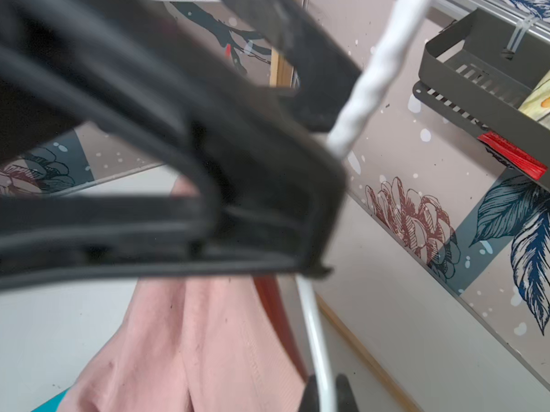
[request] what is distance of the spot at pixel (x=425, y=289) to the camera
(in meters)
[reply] about 0.569 meters
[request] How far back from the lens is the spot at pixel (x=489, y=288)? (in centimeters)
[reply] about 54.4 centimeters
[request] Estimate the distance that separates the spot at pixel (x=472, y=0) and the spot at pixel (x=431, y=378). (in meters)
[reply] about 0.532 meters
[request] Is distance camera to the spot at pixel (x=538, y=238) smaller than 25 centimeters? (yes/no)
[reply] no
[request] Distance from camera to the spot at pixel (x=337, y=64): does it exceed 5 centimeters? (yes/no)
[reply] yes
